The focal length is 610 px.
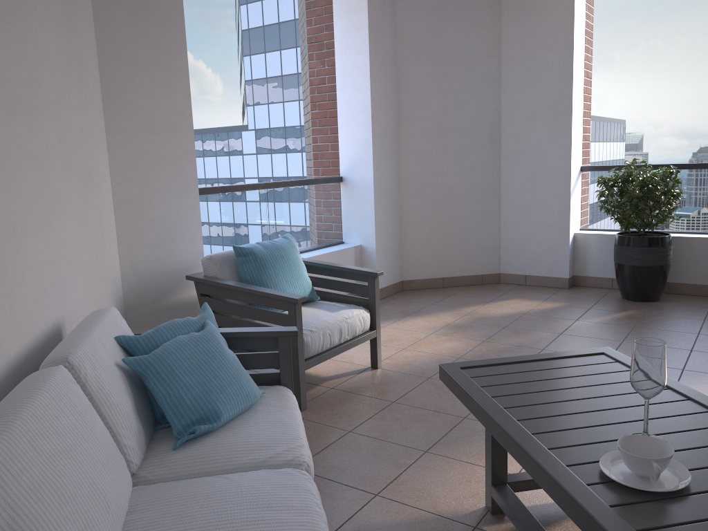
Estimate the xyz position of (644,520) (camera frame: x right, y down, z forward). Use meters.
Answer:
(0.62, 0.55, 1.32)

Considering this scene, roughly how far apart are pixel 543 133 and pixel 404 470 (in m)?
3.95

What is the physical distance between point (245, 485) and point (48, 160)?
135 cm

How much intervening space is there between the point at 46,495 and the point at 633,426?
151cm

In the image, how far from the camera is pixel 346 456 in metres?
2.63

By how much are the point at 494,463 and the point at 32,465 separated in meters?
1.48

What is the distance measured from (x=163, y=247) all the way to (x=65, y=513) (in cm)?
243

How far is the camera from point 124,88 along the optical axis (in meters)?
3.23

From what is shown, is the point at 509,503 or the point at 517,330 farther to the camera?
the point at 517,330

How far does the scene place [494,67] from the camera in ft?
18.5

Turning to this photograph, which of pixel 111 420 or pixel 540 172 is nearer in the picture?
pixel 111 420

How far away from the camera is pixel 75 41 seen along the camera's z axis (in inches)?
105

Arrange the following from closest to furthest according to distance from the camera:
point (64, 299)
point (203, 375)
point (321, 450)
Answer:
point (203, 375) < point (64, 299) < point (321, 450)

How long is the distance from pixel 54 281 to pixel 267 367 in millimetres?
846

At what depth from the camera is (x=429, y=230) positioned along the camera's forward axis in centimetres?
577

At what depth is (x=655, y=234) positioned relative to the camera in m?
5.11

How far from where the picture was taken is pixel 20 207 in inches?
73.2

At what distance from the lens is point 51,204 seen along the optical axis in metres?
2.17

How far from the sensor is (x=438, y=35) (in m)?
5.49

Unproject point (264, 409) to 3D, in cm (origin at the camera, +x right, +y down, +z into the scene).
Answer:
(-31, 50, 212)

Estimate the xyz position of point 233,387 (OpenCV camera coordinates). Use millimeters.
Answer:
(-404, 408, 2052)

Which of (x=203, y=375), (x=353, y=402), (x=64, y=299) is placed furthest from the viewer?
(x=353, y=402)

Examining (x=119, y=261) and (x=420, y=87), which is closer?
(x=119, y=261)
